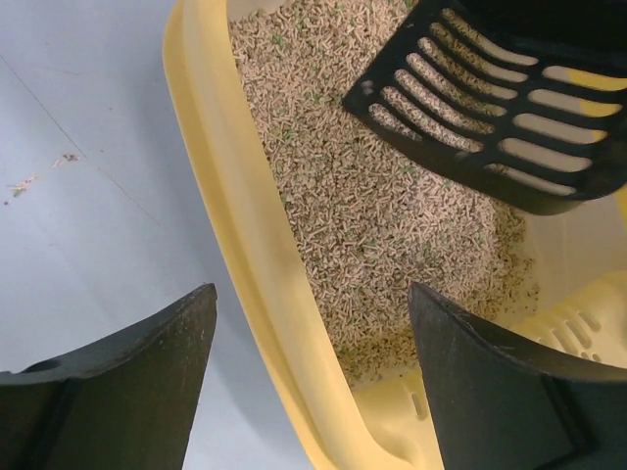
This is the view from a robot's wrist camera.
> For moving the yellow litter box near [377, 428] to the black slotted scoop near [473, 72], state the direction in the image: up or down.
up
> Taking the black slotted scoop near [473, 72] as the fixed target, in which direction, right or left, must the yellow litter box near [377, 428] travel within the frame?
right
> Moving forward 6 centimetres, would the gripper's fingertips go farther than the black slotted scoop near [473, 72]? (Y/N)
N
